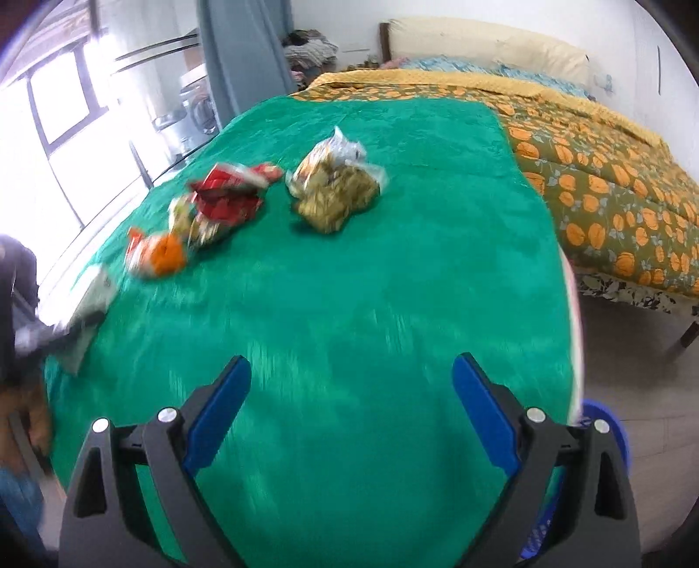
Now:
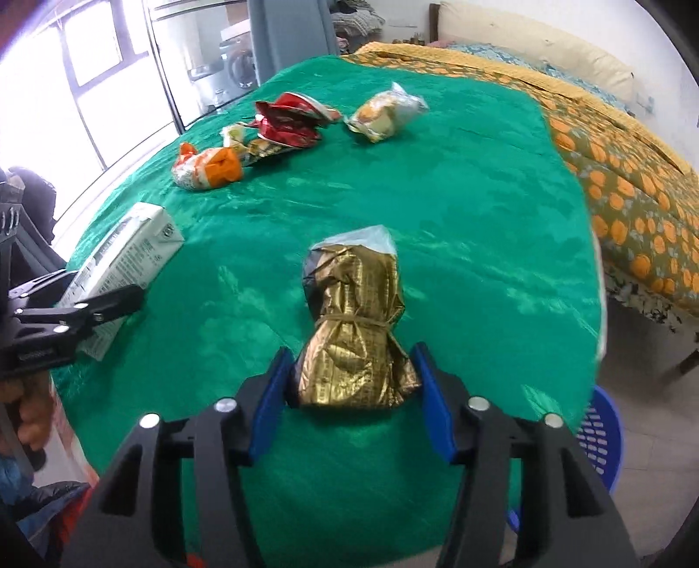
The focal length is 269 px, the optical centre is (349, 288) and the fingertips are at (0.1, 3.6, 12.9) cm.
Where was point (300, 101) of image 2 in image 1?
[228, 176]
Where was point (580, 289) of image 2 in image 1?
[548, 353]
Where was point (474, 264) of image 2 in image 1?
[424, 349]
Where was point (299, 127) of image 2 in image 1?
[236, 198]
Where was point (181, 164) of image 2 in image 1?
[132, 251]
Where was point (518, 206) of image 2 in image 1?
[474, 255]
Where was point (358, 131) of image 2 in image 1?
[296, 192]
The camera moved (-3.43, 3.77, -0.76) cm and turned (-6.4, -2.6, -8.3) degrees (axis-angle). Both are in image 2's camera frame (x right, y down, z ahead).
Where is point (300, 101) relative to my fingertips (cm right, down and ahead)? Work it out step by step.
In image 1: (228, 176)
Lens distortion: too large to triangulate
Depth by eye ~ 21.1 cm
Right of the camera ~ -4.7 cm
Down from the camera ~ -18.2 cm
From the fingertips = (right, down, depth) - fingertips = (-4.7, -18.2, 21.1) - (0.1, 3.6, 12.9) = (-4.8, -21.8, 8.2) cm
Would closing now pinch that exact spot? no
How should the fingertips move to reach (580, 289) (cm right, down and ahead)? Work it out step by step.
In image 1: (548, 353)
Lens distortion: too large to triangulate
Depth by eye ~ 12.5 cm
Right of the camera ~ 14.9 cm
Down from the camera ~ 0.0 cm
From the fingertips = (right, down, depth) - fingertips = (14.9, 0.0, 12.5) - (0.1, 3.6, 12.9) = (14.8, -3.6, -0.4) cm
Would closing now pinch that exact spot? no
